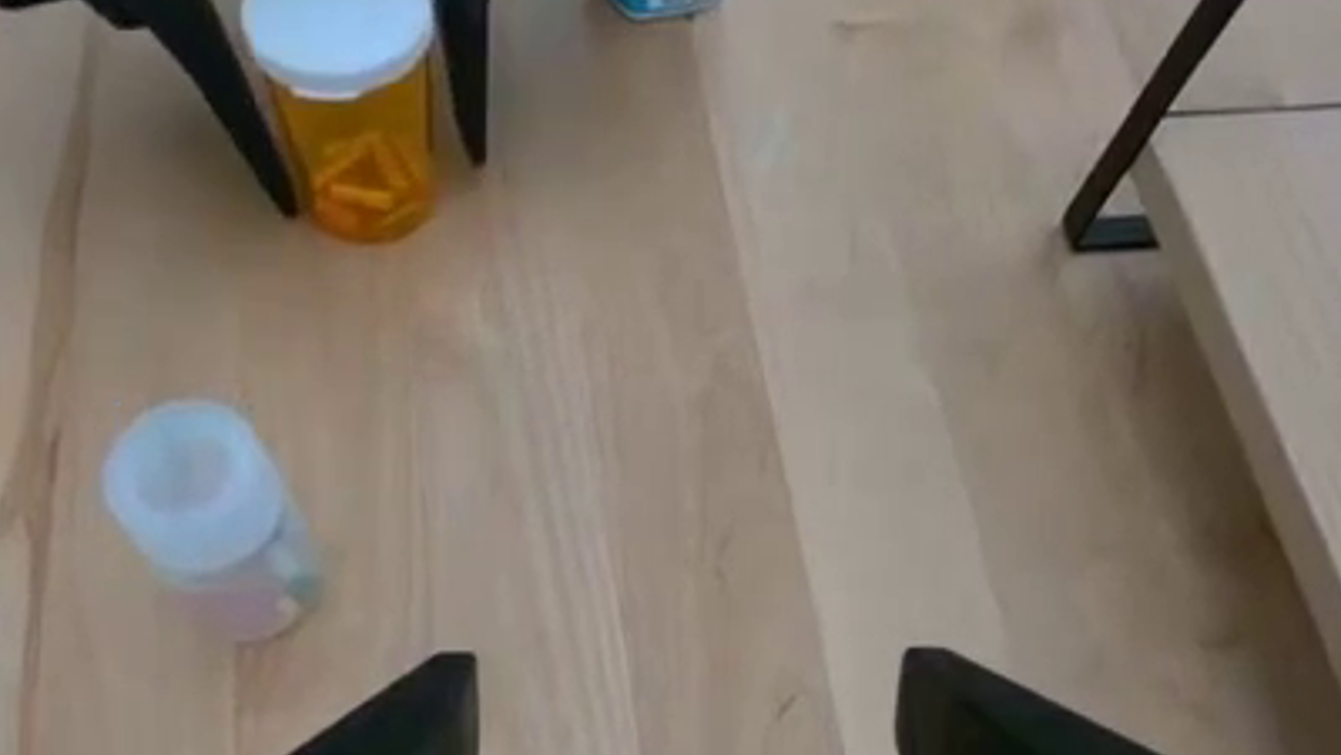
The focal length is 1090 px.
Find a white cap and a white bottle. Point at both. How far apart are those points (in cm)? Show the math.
White cap: at (333, 1), depth ~ 26.1 cm
White bottle: at (192, 484), depth ~ 21.1 cm
Difference across the image ~ 11.9 cm
Depth difference = 26.1 - 21.1 = 5.0 cm
Straight-line distance = sqrt(difference across the image**2 + depth difference**2) = sqrt(11.9**2 + 5.0**2) = 12.9 cm
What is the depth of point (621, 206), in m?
0.318
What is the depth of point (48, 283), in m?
0.299
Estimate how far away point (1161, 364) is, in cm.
30.1
